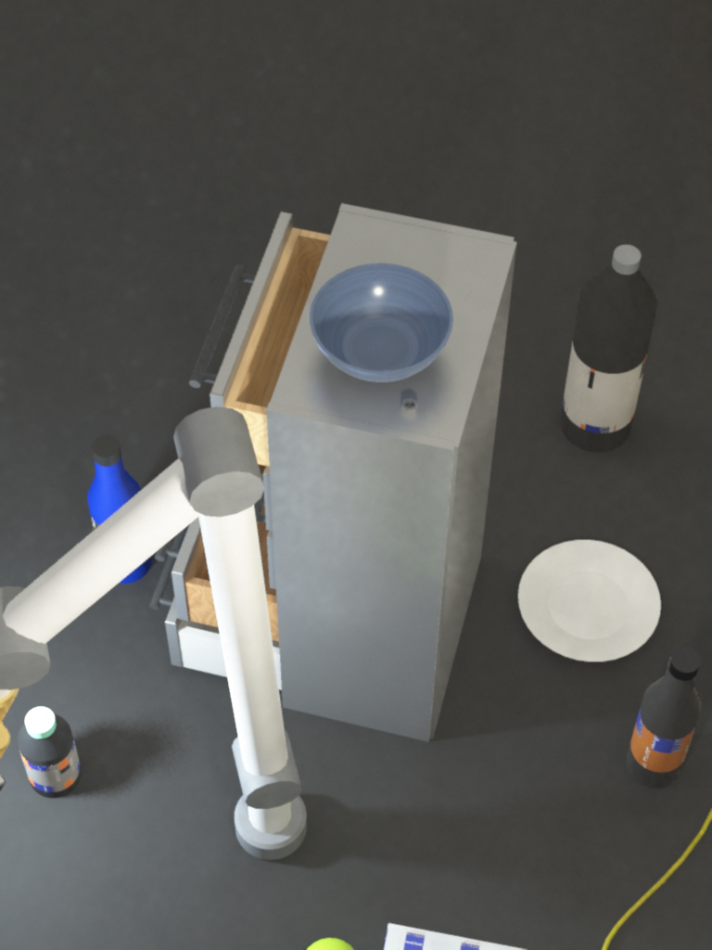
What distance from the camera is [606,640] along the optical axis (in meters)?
2.112

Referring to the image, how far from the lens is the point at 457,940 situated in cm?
189.1

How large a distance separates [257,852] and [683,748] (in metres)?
0.461

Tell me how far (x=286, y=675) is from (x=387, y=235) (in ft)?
1.728

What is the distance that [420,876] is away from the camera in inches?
76.95

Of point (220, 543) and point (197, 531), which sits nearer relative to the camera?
point (220, 543)

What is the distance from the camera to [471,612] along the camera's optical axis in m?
2.141

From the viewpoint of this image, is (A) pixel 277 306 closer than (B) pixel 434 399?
No

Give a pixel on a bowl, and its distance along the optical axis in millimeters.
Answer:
[381,321], 1673 millimeters

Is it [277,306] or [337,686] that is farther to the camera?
[337,686]

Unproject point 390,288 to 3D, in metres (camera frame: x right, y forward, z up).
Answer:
(0.031, 1.670, 0.167)

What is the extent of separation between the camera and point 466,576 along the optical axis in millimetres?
2026

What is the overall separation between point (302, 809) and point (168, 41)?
1.243m

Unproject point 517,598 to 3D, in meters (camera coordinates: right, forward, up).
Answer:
(0.188, 2.152, -0.144)

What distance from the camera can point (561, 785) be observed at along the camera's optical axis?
201.6cm

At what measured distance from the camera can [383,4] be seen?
2.740 m

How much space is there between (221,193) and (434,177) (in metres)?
0.292

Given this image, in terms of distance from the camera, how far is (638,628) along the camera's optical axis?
2.116 meters
